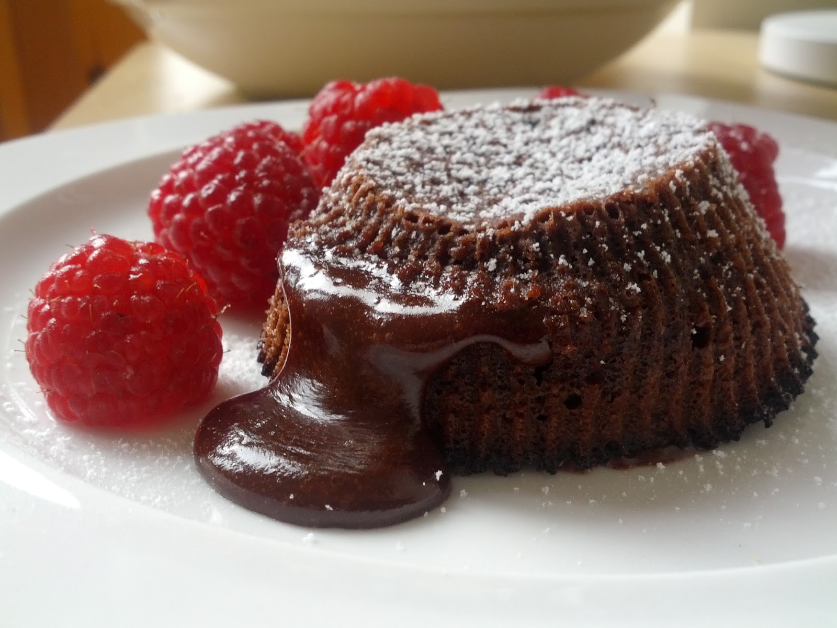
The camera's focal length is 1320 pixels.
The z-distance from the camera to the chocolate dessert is 5.6 in.
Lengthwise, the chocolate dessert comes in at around 2.7 in.
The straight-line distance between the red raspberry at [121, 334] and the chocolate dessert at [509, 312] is 1.8 in.
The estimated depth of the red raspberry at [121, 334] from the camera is 6.0 in.
